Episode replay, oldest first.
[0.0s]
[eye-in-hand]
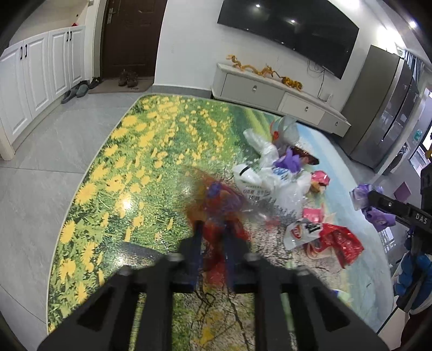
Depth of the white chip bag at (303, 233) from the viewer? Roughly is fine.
17 cm

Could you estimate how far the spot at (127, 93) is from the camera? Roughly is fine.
139 cm

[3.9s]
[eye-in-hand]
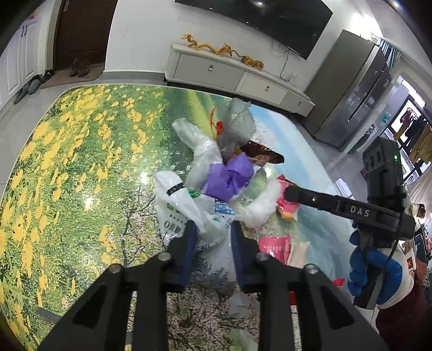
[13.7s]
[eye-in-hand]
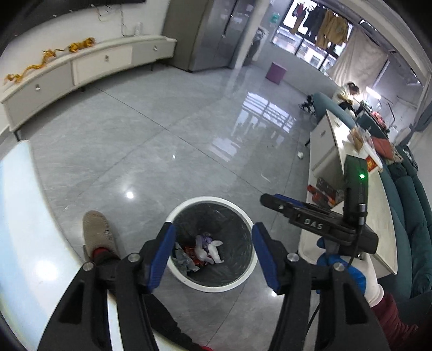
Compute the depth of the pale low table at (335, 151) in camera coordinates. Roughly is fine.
71 cm

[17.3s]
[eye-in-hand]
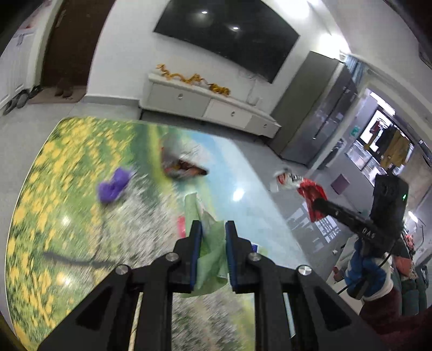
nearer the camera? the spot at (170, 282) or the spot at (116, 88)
the spot at (170, 282)

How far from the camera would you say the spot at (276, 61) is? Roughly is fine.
154 cm

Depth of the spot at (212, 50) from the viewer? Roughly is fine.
126 cm

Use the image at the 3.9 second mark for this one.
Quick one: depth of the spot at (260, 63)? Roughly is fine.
130 cm

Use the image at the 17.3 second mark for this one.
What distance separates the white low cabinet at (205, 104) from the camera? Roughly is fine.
151 cm

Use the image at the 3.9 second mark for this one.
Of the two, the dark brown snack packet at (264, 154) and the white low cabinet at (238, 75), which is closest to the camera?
the dark brown snack packet

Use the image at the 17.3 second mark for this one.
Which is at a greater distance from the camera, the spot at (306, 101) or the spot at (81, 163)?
the spot at (306, 101)

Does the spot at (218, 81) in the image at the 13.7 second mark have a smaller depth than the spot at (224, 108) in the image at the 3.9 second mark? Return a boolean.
false

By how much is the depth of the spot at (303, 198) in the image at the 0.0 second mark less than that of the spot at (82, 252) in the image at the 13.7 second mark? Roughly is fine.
25 cm

